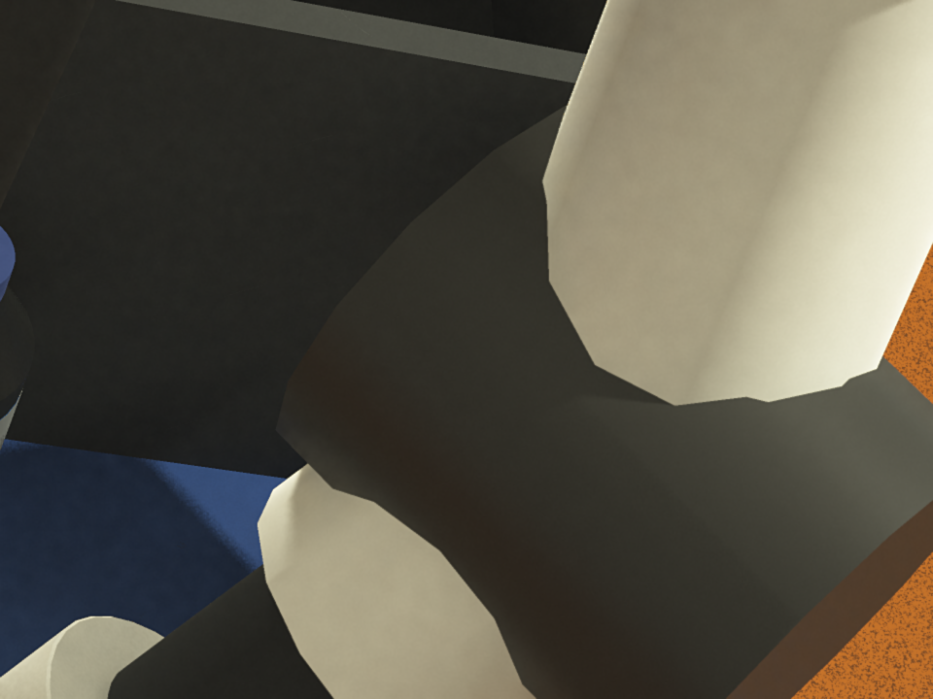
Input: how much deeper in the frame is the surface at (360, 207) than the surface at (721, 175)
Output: 385 millimetres
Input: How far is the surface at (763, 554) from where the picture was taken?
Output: 609 millimetres
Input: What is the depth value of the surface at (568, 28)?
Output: 1161 millimetres
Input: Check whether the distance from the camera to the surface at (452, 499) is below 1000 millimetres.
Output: Yes
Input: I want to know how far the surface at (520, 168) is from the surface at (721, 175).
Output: 51 millimetres
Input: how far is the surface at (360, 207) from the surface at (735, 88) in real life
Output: 399 millimetres
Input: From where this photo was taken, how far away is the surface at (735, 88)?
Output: 594 millimetres
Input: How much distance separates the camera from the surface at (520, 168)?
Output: 635 millimetres
